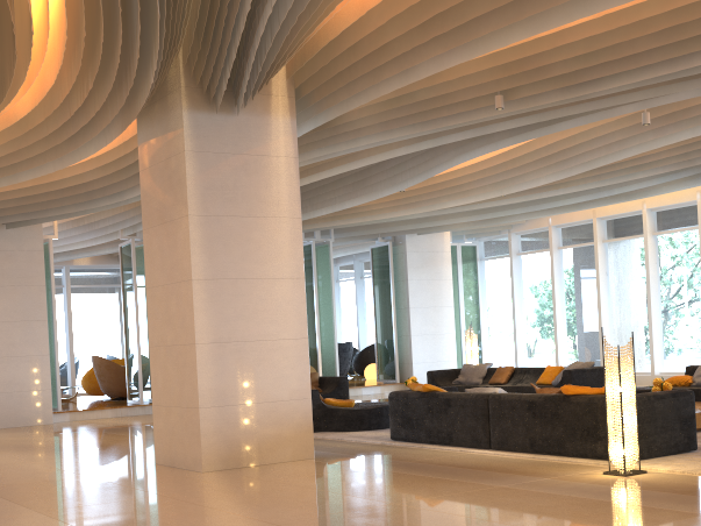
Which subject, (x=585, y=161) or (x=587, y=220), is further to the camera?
(x=587, y=220)

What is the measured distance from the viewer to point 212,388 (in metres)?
10.1

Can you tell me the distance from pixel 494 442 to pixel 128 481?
358 centimetres

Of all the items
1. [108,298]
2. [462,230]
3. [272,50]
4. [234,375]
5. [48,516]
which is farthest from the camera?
[108,298]

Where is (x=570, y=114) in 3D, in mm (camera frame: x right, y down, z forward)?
(2374, -1595, 11163)

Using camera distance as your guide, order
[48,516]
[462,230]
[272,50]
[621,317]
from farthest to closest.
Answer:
[462,230]
[621,317]
[272,50]
[48,516]

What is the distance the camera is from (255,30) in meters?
8.11

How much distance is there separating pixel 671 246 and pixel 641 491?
13.6 meters

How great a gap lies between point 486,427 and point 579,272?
1250 cm

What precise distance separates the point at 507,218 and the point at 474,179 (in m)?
4.40

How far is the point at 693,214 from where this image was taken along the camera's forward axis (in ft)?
64.2

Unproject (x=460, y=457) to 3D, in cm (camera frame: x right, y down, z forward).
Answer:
(108, 190, 990)

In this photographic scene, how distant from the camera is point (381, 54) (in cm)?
943

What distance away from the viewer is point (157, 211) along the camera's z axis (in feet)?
35.6

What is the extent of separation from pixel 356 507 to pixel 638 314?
48.2 ft

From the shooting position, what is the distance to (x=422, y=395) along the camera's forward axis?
11300mm

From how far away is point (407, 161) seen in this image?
15210 mm

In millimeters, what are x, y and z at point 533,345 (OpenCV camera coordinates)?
(4204, 1884, 23490)

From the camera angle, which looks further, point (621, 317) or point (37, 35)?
point (621, 317)

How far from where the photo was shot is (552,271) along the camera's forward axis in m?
22.6

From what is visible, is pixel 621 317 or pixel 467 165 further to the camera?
pixel 621 317

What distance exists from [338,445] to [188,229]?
10.8 ft

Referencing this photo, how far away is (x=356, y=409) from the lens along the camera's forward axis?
13357 millimetres
